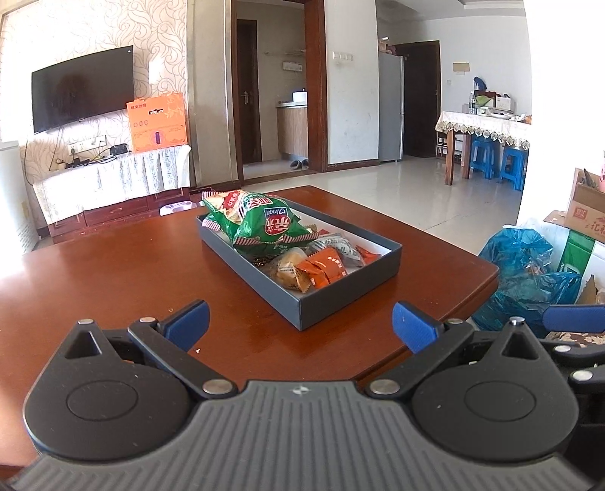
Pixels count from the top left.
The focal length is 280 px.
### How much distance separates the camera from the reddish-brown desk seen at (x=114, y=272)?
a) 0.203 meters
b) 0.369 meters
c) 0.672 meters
b

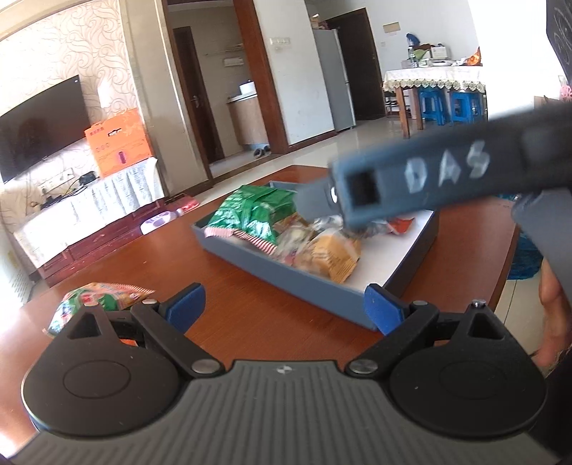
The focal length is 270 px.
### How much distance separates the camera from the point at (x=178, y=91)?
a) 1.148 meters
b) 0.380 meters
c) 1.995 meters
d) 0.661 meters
c

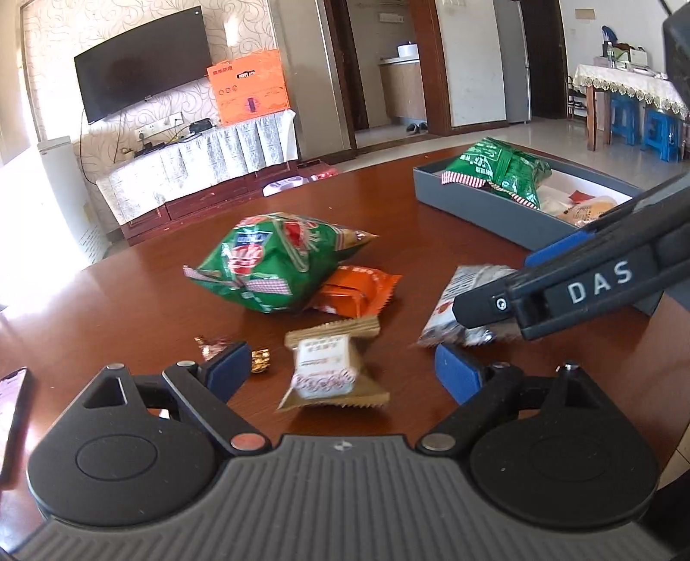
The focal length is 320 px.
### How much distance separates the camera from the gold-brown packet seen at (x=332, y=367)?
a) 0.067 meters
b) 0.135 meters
b

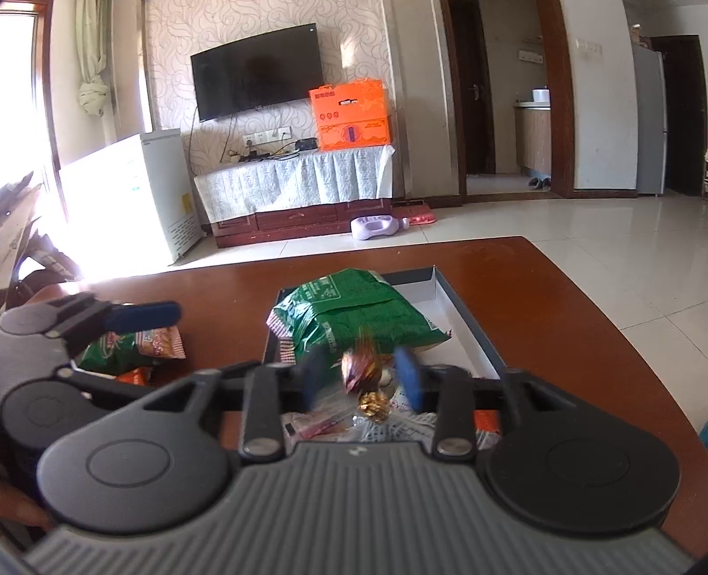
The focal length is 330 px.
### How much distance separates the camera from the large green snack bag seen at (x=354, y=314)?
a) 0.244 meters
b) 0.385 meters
a

